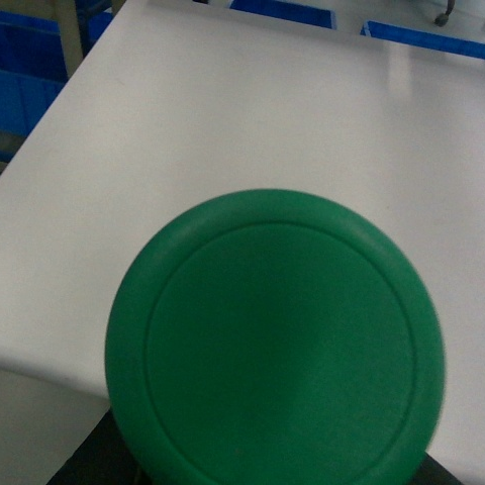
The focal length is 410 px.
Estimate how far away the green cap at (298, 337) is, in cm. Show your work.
Real size ≈ 5.9 cm
Opposite edges: (106, 337), (442, 337)
Size in the image = 442 - 106 = 336 px
Distance = focal length × real size / size in the image = 410 × 5.9 / 336 = 7.2 cm
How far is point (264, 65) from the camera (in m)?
0.474
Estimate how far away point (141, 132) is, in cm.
38.2
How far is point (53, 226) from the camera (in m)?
0.307
